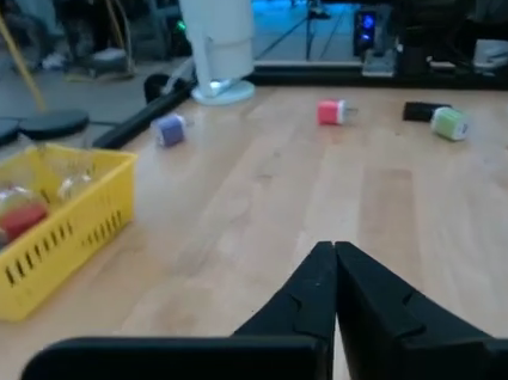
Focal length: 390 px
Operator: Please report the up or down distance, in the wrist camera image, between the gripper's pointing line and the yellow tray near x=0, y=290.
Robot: down 8.0 cm
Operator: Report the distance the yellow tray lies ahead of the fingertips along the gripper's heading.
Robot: 9.5 cm
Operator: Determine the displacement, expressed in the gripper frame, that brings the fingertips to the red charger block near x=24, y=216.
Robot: left 22.2 cm, down 6.9 cm, forward 17.7 cm
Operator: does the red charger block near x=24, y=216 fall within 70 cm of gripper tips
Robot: yes
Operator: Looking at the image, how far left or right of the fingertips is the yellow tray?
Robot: left 18.5 cm
